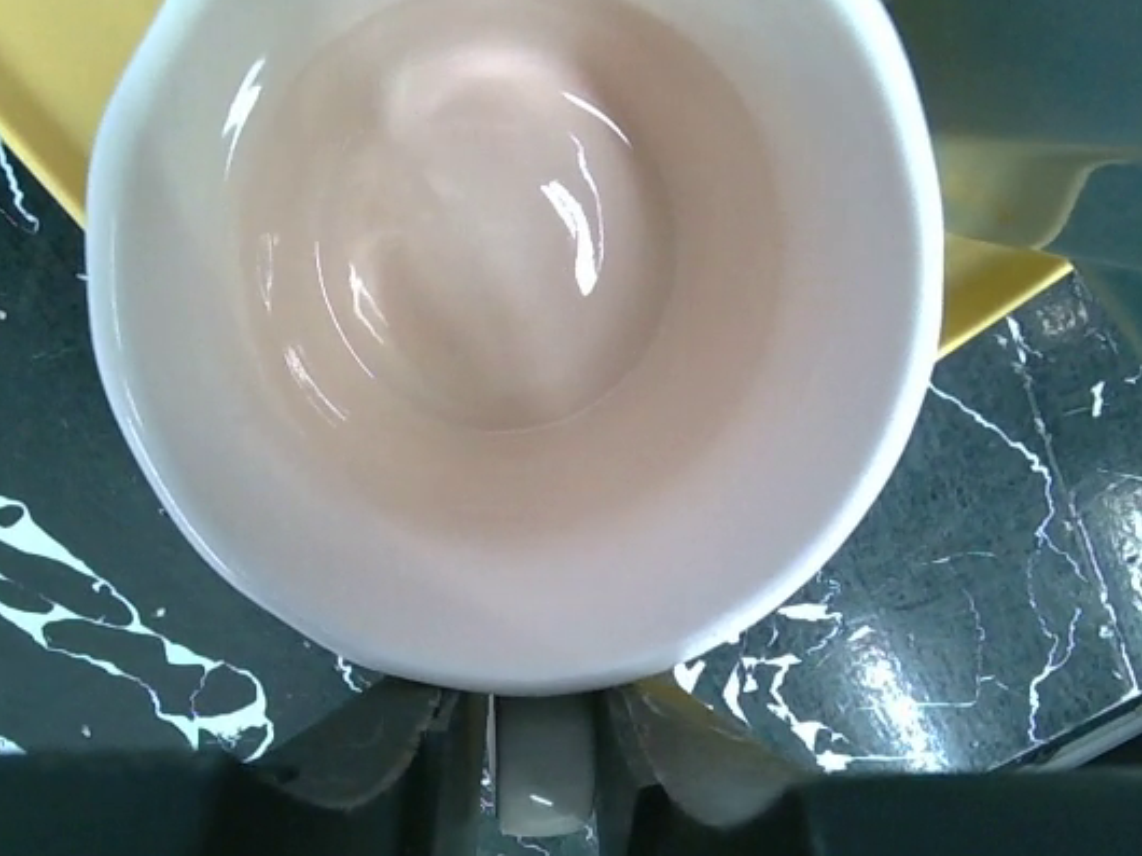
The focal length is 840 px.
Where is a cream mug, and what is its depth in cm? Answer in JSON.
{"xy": [651, 266], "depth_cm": 13.3}
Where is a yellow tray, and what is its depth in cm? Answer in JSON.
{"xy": [35, 57], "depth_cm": 14.6}
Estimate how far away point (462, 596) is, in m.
0.100
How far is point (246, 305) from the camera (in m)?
0.102
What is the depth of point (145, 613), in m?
0.192
